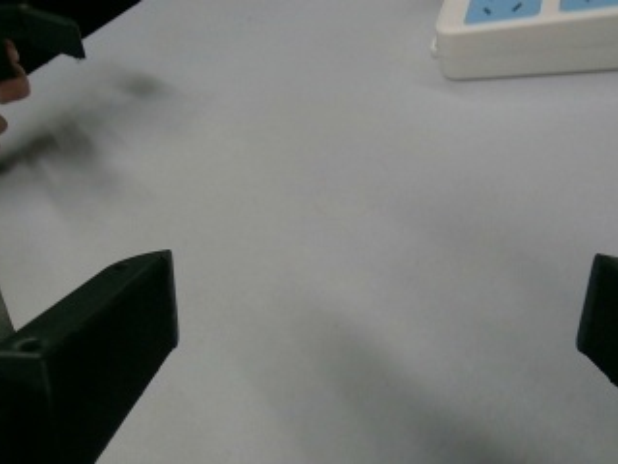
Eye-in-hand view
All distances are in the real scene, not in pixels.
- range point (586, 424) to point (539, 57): 16 cm
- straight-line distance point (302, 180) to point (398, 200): 6 cm
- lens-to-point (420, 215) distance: 18 cm
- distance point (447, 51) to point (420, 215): 9 cm
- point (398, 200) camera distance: 19 cm
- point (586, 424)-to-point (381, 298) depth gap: 5 cm
